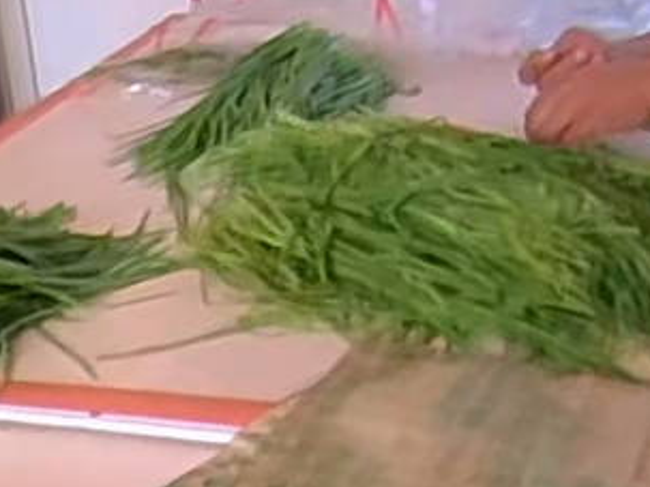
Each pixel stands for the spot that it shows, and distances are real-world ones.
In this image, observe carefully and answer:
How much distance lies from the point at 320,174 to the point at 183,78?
55.9cm

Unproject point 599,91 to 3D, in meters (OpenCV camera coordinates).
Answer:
(0.234, -0.130, 1.164)

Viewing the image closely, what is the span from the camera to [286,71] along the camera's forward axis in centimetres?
136.5

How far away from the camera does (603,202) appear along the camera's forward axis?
919mm

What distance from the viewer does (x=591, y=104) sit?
1166 millimetres

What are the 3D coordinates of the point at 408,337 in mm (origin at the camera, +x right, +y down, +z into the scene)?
(55, 62, 892)

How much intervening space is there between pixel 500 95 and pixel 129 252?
455 millimetres

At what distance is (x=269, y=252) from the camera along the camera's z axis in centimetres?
98.8

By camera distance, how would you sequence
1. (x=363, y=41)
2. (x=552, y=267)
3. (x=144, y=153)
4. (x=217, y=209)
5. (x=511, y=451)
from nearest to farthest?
1. (x=511, y=451)
2. (x=552, y=267)
3. (x=217, y=209)
4. (x=144, y=153)
5. (x=363, y=41)

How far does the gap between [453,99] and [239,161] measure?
384 mm

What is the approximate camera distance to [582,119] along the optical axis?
1.17 metres

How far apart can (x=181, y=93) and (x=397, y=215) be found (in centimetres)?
56.2

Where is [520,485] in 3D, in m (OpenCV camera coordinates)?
(0.100, 0.125, 0.708)

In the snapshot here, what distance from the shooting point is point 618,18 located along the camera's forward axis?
166.4 centimetres

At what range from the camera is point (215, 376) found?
0.85 m

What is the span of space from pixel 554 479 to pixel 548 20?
0.96 meters

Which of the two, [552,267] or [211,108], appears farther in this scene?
[211,108]

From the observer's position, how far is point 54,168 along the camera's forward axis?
1282 mm

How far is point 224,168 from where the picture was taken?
1.11m

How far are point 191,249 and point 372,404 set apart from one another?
11.66 inches

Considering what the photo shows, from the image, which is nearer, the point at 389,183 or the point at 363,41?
the point at 389,183

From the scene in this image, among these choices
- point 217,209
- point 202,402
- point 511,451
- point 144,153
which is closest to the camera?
point 511,451

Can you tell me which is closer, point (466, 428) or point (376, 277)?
point (466, 428)
